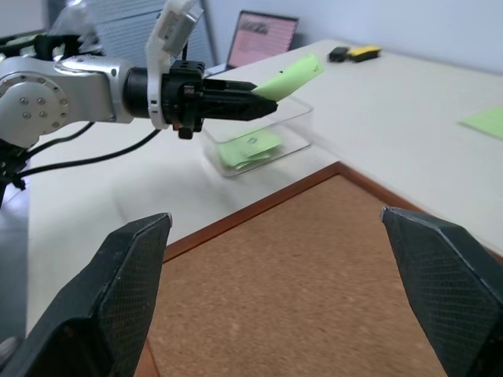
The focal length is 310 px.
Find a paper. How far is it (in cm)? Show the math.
Position in the image: (302, 71)
Opposite edges: (264, 96), (319, 61)
Span in the image = sqrt((319 - 264)**2 + (96 - 61)**2) = 65 px
Real span ~ 5.9 cm
Depth = focal length * real span / span in the image = 310 * 5.9 / 65 = 28.1 cm
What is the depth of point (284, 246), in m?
0.294
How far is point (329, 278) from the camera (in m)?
0.260
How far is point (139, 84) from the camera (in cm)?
28.9
